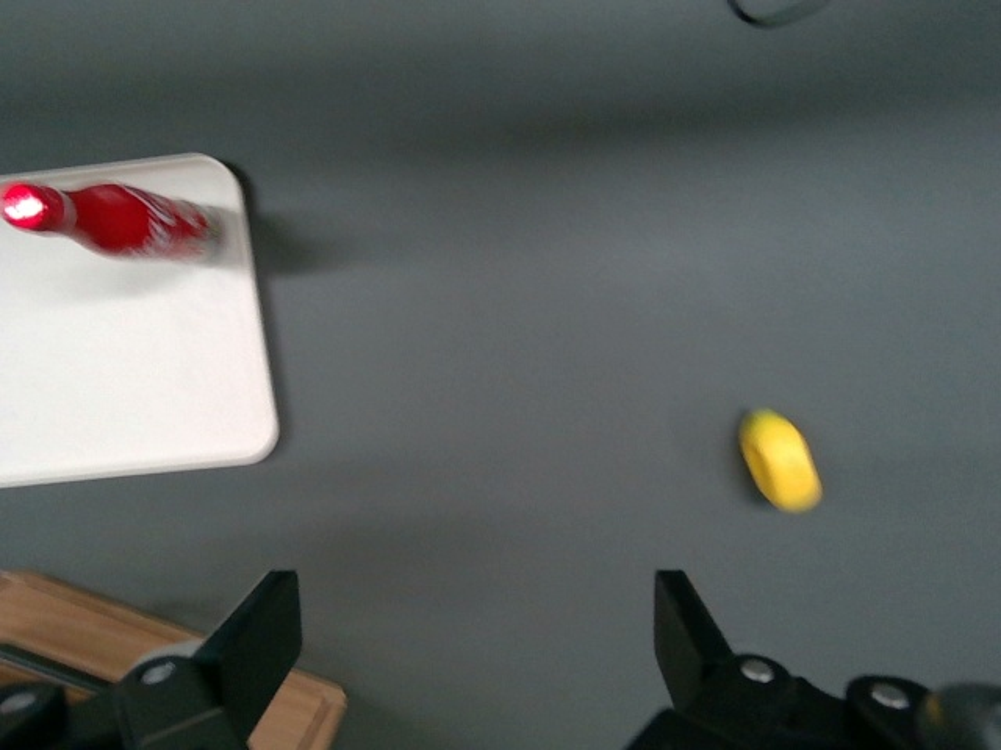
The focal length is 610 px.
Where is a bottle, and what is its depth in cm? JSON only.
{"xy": [118, 219], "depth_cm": 39.8}
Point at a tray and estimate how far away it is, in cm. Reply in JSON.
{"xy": [141, 375], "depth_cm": 53.5}
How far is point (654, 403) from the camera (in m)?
0.53
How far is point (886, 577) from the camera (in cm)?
54.8
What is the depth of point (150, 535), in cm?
55.3
